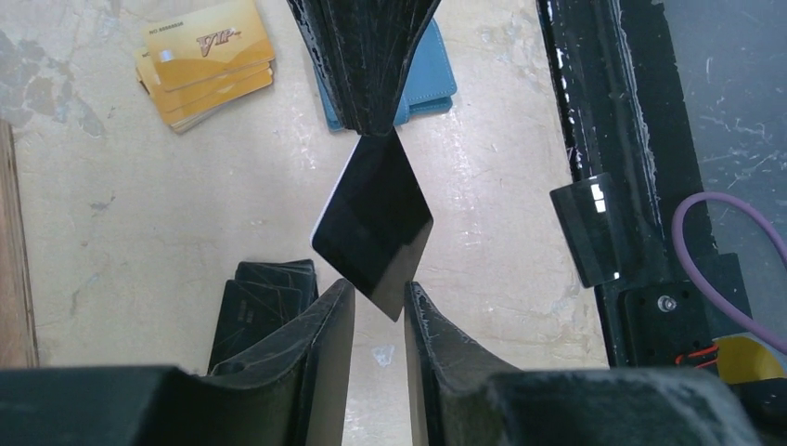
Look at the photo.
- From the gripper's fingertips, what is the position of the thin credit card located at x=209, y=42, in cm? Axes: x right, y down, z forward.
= [-13.7, -16.4, 15.2]
